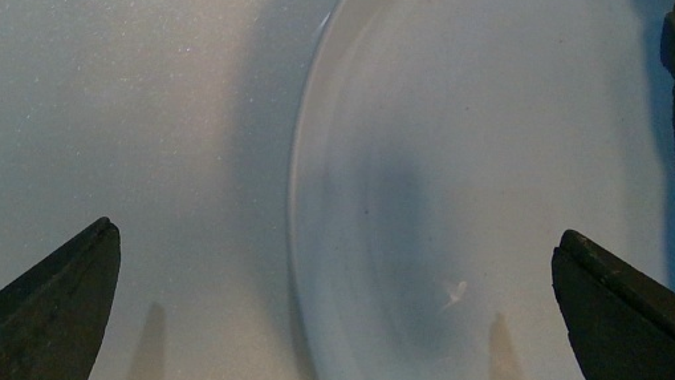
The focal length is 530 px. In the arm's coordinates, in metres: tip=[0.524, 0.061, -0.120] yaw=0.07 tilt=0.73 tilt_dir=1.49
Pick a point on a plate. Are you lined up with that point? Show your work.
Plate: pixel (488, 102)
Spot straight below the gripper: (306, 240)
Gap right in the picture ≈ 0.051 m
Gap up in the picture ≈ 0.038 m
Picture right, in the arm's axes = (cos(yaw), sin(yaw)) = (cos(0.07), sin(0.07)) = (0.998, 0.070)
Picture up, in the arm's axes = (-sin(yaw), cos(yaw)) = (-0.070, 0.998)
Move = gap right × picture right + gap up × picture up = 0.051 × (0.998, 0.070) + 0.038 × (-0.070, 0.998) = (0.048, 0.041) m
Target = tip + move = (0.524, 0.061) + (0.048, 0.041) = (0.572, 0.102) m
Distance to move = √(0.048² + 0.041²) = 0.063 m
Lined up (within 0.02 m)? 0.063 ≥ 0.02, so no
